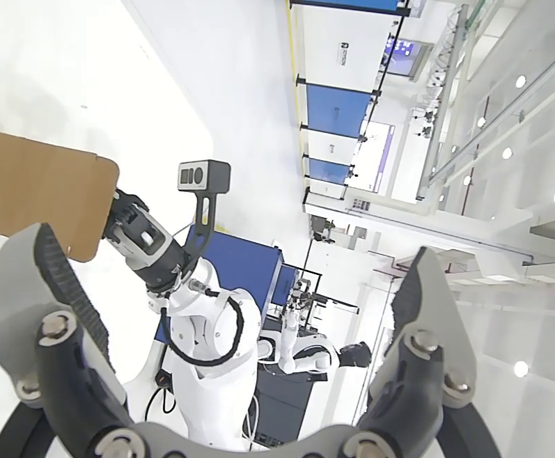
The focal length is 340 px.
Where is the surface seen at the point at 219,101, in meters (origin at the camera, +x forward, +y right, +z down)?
(2.388, -0.416, -0.923)

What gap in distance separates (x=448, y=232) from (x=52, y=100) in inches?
300.53

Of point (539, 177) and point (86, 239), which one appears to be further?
point (539, 177)

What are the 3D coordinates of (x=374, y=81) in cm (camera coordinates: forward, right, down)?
(438.5, 122.8, -188.4)

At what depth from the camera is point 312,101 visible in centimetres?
506.8

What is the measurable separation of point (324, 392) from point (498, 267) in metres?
4.34

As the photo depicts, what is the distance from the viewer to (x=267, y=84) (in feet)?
11.01

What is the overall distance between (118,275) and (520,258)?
8.01m

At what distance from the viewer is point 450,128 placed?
716.3cm

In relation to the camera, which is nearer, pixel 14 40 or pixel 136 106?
pixel 14 40

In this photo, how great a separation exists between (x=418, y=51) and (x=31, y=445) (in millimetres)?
7873

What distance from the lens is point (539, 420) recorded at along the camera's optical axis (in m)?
5.63

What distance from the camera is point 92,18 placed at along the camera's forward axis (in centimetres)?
37.4

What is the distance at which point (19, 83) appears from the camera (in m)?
0.30

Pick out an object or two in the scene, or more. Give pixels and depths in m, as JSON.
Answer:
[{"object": "carton", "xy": [18, 193], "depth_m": 0.235}]

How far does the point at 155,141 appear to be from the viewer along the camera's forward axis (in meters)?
0.57

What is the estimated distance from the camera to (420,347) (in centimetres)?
8.6

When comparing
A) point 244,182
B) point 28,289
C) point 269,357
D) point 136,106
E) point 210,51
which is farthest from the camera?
point 244,182
